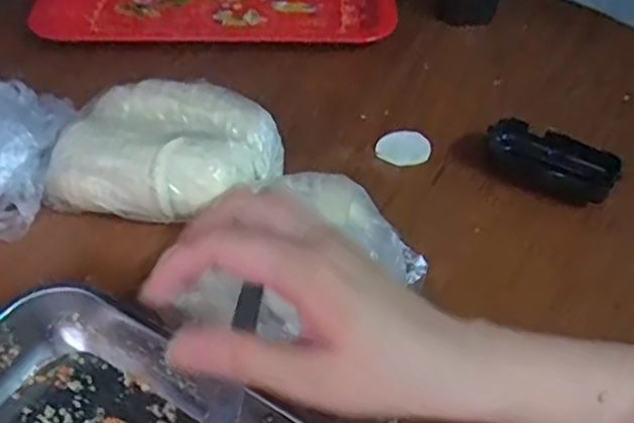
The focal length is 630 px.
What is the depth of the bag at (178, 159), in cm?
48.7
